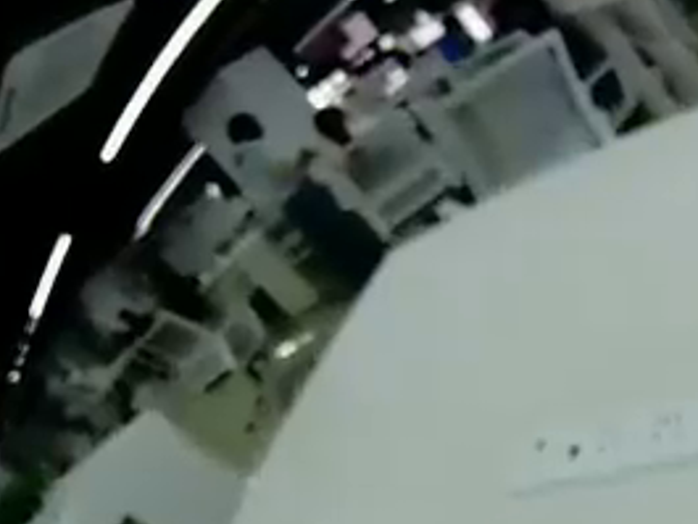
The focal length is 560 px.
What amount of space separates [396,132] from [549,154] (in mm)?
1304

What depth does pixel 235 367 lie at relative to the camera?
3.143m

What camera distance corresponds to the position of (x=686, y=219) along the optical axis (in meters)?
0.481

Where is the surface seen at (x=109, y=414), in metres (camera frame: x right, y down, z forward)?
(-2.507, 1.371, 5.206)

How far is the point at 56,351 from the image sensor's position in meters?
5.161

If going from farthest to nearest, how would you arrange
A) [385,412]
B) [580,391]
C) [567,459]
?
[385,412] → [580,391] → [567,459]

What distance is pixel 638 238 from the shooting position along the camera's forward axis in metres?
0.515

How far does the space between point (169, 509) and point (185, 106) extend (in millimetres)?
4322

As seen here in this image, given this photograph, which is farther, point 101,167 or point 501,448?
point 101,167

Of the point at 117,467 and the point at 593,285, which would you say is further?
the point at 117,467

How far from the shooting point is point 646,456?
301 mm

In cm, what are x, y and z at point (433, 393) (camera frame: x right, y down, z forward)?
(8.7, 13.6, 56.2)

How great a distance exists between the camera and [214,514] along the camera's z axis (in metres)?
1.933

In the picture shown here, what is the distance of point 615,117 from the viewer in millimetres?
2161

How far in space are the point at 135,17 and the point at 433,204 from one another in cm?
304.5

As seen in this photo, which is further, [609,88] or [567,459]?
[609,88]

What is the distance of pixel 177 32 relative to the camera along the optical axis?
14.055ft

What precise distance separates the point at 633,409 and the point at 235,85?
17.778ft

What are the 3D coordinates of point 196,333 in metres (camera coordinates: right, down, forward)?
(-0.863, 0.358, 3.052)

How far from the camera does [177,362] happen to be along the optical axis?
3248 millimetres

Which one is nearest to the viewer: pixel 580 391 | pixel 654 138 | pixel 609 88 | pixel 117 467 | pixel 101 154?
pixel 580 391

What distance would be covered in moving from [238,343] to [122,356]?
2587 mm

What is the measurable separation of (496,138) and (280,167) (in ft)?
7.243
